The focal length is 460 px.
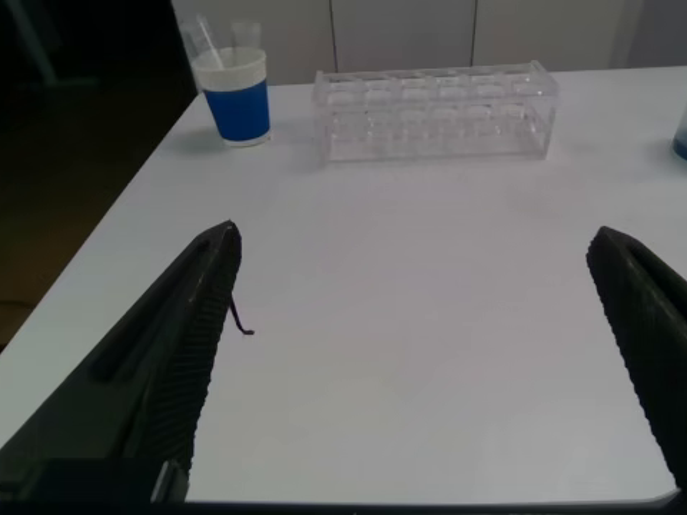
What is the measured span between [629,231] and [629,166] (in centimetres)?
11.1

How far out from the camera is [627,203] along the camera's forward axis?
0.399 m

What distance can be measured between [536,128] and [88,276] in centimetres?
43.8

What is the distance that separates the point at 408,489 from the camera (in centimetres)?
23.8

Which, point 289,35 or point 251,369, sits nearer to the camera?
point 251,369

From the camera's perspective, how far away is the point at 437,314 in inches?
12.76

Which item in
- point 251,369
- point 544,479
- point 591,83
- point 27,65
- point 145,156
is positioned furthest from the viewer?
point 27,65

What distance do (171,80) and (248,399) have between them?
3149 millimetres

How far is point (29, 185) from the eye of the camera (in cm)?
215.5

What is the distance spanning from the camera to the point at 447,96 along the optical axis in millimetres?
457

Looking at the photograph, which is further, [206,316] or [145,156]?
[145,156]

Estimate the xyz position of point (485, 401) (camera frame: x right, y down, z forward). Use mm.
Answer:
(85, 86, 270)

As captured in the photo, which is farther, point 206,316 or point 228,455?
point 228,455

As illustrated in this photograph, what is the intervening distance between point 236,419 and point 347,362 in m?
0.075

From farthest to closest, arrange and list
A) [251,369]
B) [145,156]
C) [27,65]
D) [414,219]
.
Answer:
[27,65], [145,156], [414,219], [251,369]

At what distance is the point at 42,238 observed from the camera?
6.004 feet

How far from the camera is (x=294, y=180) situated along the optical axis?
1.558ft

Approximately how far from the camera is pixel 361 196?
443 millimetres

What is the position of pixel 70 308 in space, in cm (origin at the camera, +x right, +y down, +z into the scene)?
(-20.8, 3.9, 36.4)

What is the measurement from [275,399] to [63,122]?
2.941m

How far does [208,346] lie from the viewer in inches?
3.81

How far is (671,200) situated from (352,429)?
0.350 m

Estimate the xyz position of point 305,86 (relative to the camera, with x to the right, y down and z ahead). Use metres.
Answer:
(-0.054, -0.247, 0.672)
